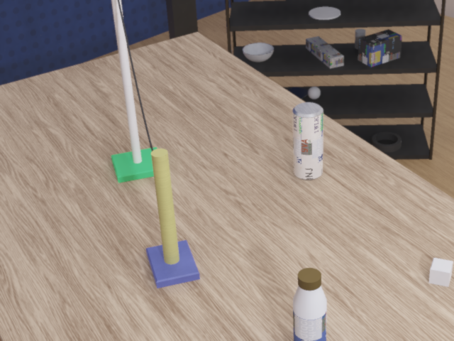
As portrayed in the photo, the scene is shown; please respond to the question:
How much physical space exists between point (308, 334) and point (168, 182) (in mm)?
303

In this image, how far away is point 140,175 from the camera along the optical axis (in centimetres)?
151.1

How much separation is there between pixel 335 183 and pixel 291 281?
28.1cm

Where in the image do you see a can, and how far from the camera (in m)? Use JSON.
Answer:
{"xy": [308, 141], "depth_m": 1.434}

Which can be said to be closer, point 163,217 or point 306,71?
point 163,217

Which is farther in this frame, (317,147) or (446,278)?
(317,147)

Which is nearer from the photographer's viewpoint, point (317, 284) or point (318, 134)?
point (317, 284)

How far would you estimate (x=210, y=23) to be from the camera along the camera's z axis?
3.900 m

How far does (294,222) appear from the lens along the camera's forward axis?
137.6 cm

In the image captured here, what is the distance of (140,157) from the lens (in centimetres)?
153.4

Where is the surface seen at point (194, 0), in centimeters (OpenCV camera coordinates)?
(-11.8, -61.9, 300.6)

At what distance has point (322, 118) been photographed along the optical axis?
142.8 cm

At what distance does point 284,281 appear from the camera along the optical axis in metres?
1.247

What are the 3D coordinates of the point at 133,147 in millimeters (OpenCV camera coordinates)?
(-173, -42, 1520)

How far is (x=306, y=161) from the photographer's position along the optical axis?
1.456 metres

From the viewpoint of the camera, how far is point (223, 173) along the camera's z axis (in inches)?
59.75

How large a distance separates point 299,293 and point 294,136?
17.96 inches

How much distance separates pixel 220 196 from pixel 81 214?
0.804 feet
